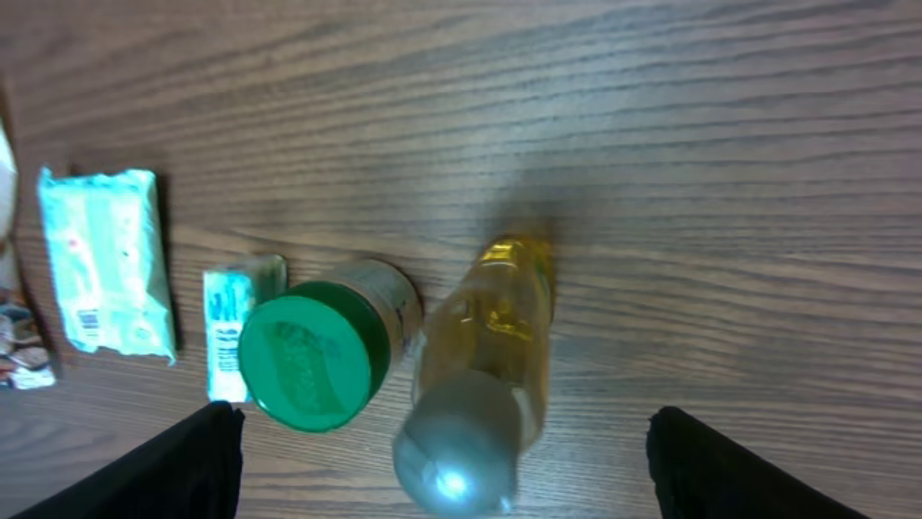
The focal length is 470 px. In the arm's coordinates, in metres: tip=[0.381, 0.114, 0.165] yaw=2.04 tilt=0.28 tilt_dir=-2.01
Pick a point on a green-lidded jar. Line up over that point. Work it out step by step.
Green-lidded jar: at (327, 336)
Spot straight below the gripper: (479, 356)
Offset right in the image: about -0.073 m
Offset up in the image: about -0.021 m (measured in the arm's xy plane; from this camera angle, the point appears above the landing spot)
Image right, in the arm's axes = (cos(yaw), sin(yaw)) = (cos(2.04), sin(2.04)) = (-0.452, 0.892)
Image up, in the arm's axes = (-sin(yaw), cos(yaw)) = (-0.892, -0.452)
Move = offset right * image right + offset up * image up = -0.073 * (-0.452, 0.892) + (-0.021) * (-0.892, -0.452) = (0.052, -0.056) m
New position = tip + move = (0.381, 0.114) + (0.052, -0.056) = (0.433, 0.058) m
Distance to move = sqrt(0.052^2 + (-0.056)^2) = 0.076 m
Lined up before moving (within 0.02 m)? 0.076 >= 0.02, so no
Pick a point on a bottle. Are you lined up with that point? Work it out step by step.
Bottle: at (476, 420)
Spot straight below the gripper: (479, 356)
Offset right in the image: about 0.002 m
Offset up in the image: about -0.008 m
Image right, in the arm's axes = (cos(yaw), sin(yaw)) = (cos(2.04), sin(2.04)) = (-0.452, 0.892)
Image up, in the arm's axes = (-sin(yaw), cos(yaw)) = (-0.892, -0.452)
Move = offset right * image right + offset up * image up = 0.002 * (-0.452, 0.892) + (-0.008) * (-0.892, -0.452) = (0.006, 0.005) m
New position = tip + move = (0.381, 0.114) + (0.006, 0.005) = (0.387, 0.119) m
Distance to move = sqrt(0.006^2 + 0.005^2) = 0.008 m
Lined up (within 0.02 m)? 0.008 < 0.02, so yes
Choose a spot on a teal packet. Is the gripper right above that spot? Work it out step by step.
Teal packet: at (101, 218)
Spot straight below the gripper: (479, 356)
Offset right in the image: about -0.249 m
Offset up in the image: about 0.018 m
Image right, in the arm's axes = (cos(yaw), sin(yaw)) = (cos(2.04), sin(2.04)) = (-0.452, 0.892)
Image up, in the arm's axes = (-sin(yaw), cos(yaw)) = (-0.892, -0.452)
Move = offset right * image right + offset up * image up = -0.249 * (-0.452, 0.892) + 0.018 * (-0.892, -0.452) = (0.096, -0.230) m
New position = tip + move = (0.381, 0.114) + (0.096, -0.230) = (0.477, -0.116) m
Distance to move = sqrt(0.096^2 + (-0.230)^2) = 0.249 m
Lined up (within 0.02 m)? 0.249 >= 0.02, so no
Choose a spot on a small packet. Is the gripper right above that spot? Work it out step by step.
Small packet: at (241, 283)
Spot straight below the gripper: (479, 356)
Offset right in the image: about -0.140 m
Offset up in the image: about -0.011 m (measured in the arm's xy plane; from this camera angle, the point appears above the landing spot)
Image right, in the arm's axes = (cos(yaw), sin(yaw)) = (cos(2.04), sin(2.04)) = (-0.452, 0.892)
Image up, in the arm's axes = (-sin(yaw), cos(yaw)) = (-0.892, -0.452)
Move = offset right * image right + offset up * image up = -0.140 * (-0.452, 0.892) + (-0.011) * (-0.892, -0.452) = (0.073, -0.120) m
New position = tip + move = (0.381, 0.114) + (0.073, -0.120) = (0.454, -0.006) m
Distance to move = sqrt(0.073^2 + (-0.120)^2) = 0.140 m
Lined up (within 0.02 m)? 0.140 >= 0.02, so no
